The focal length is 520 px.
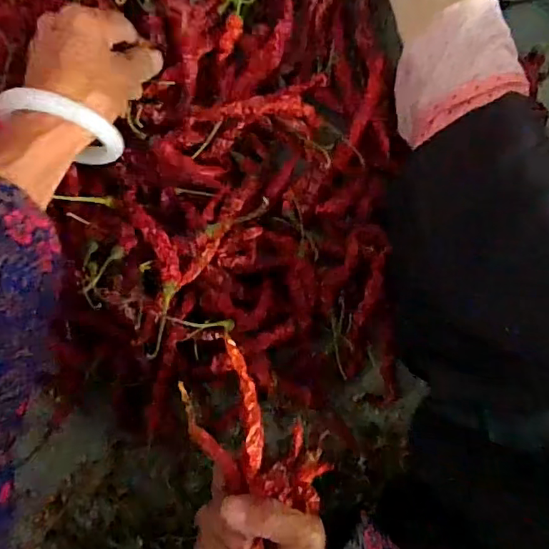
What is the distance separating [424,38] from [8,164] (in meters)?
0.279

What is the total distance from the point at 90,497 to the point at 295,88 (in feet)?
1.207

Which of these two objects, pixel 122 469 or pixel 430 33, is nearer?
pixel 430 33

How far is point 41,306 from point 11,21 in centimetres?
21.2

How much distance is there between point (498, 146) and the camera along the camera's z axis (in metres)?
0.333

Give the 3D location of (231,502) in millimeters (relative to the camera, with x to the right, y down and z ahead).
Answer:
(-22, 121, 269)

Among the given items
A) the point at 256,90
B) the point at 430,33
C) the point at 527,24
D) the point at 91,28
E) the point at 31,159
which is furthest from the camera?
the point at 527,24

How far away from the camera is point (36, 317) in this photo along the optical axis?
0.948ft

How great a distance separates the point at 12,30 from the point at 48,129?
12.7 cm

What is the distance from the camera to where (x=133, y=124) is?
0.376 meters

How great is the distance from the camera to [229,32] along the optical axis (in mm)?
406

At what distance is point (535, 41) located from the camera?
17.81 inches

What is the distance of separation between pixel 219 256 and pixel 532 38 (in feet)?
1.084

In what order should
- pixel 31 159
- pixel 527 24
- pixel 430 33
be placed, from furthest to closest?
pixel 527 24
pixel 430 33
pixel 31 159

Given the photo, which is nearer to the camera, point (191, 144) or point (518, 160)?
point (518, 160)

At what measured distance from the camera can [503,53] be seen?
34.5 cm

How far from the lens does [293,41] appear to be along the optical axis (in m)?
0.419

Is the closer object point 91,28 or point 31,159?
point 31,159

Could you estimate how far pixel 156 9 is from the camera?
0.386m

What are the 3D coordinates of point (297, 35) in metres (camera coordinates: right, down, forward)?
(0.019, -0.184, 0.418)

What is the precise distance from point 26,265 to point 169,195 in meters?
0.130

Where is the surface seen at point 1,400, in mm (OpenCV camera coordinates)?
(-135, 63, 260)

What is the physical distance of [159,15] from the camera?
38.8 centimetres
